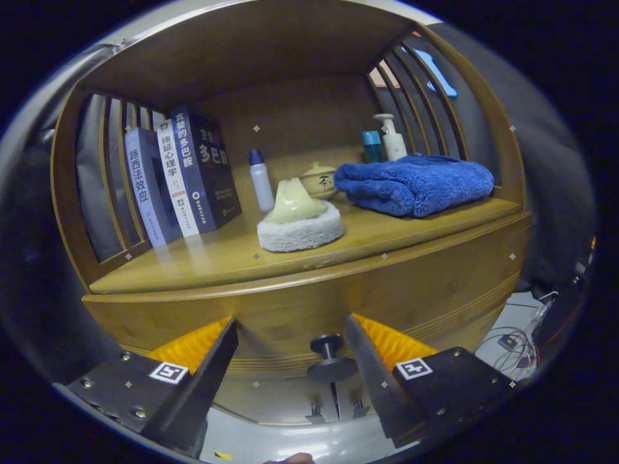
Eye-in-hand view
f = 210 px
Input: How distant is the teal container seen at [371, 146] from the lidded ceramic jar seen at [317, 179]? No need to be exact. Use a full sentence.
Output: The straight-line distance between the lidded ceramic jar seen at [317, 179] and the teal container seen at [371, 146] is 6 inches.
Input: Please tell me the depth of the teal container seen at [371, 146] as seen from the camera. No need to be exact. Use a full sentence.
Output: From the viewpoint of this photo, the teal container seen at [371, 146] is 15 inches away.
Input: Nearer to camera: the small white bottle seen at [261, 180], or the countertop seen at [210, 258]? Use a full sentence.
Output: Checking the small white bottle seen at [261, 180] against the countertop seen at [210, 258], the one with less depth is the countertop.
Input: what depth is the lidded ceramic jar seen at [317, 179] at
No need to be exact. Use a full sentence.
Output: The lidded ceramic jar seen at [317, 179] is at a depth of 14 inches.
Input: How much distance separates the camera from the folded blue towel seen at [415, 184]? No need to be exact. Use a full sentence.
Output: The folded blue towel seen at [415, 184] lies at roughly 6 inches from the camera.
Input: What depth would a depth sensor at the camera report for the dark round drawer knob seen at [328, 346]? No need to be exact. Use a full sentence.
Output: From the viewpoint of this photo, the dark round drawer knob seen at [328, 346] is 5 inches away.
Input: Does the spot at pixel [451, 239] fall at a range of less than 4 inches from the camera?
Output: no
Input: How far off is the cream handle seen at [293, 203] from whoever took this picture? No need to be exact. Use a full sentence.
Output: The depth of the cream handle seen at [293, 203] is 7 inches.
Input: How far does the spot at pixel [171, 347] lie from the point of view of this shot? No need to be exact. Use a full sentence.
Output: Relative to the camera, the spot at pixel [171, 347] sits at a depth of 3 inches.
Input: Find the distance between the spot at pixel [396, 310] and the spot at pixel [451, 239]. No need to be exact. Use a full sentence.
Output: A string stretched from the spot at pixel [396, 310] to the spot at pixel [451, 239] would measure 3 inches.
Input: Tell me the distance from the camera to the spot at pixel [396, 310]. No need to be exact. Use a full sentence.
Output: Relative to the camera, the spot at pixel [396, 310] sits at a depth of 6 inches.
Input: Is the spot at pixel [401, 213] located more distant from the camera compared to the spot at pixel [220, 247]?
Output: no
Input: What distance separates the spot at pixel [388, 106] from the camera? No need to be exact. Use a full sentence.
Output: From the look of it, the spot at pixel [388, 106] is 16 inches from the camera.
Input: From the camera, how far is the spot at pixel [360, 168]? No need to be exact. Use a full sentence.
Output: In this image, the depth of the spot at pixel [360, 168] is roughly 10 inches.
